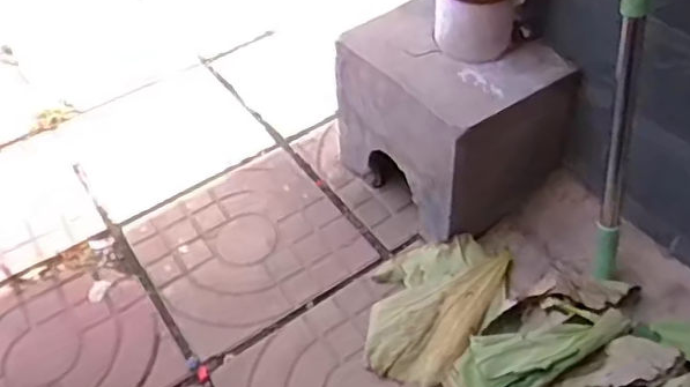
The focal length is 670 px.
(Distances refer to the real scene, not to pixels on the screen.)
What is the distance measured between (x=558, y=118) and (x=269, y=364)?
0.477 meters

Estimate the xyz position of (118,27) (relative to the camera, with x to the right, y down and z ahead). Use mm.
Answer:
(-457, -337, 1359)

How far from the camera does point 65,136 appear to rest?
1169 millimetres

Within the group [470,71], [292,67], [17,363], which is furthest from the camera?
[292,67]

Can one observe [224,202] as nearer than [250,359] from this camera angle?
No

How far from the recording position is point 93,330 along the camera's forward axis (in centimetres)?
93.0

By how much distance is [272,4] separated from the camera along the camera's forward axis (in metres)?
1.327

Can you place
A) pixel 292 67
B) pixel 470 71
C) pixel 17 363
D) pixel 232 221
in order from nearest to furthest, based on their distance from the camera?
pixel 470 71 < pixel 17 363 < pixel 232 221 < pixel 292 67

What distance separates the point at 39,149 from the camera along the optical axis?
1154 mm

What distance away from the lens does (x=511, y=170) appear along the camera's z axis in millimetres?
853

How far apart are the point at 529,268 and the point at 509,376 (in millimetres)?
173

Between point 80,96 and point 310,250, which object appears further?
point 80,96

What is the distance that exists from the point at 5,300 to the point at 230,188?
345mm

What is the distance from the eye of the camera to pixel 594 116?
2.597 feet

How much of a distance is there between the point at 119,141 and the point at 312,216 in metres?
0.384

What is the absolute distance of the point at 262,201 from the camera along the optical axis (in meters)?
1.037

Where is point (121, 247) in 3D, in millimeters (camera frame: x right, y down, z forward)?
(-328, 79, 1015)

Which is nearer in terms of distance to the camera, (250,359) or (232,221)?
(250,359)

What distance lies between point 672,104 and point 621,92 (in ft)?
0.291

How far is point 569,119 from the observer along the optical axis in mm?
816

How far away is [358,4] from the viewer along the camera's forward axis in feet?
4.001

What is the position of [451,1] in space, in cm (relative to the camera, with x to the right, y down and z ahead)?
(12.9, -23.2, 79.1)

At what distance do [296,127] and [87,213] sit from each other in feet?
1.151
